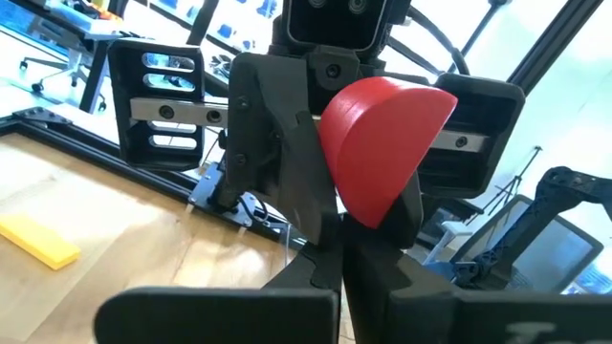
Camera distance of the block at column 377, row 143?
roughly 9.4 centimeters
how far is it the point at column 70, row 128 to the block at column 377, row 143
roughly 67.7 centimeters
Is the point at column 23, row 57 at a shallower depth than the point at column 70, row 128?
no
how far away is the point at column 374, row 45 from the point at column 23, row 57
roughly 360.1 centimeters
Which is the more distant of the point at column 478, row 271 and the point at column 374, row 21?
the point at column 478, row 271
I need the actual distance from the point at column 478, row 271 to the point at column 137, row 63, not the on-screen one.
roughly 78.0 centimeters
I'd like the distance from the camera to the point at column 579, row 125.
roughly 294.6 centimeters
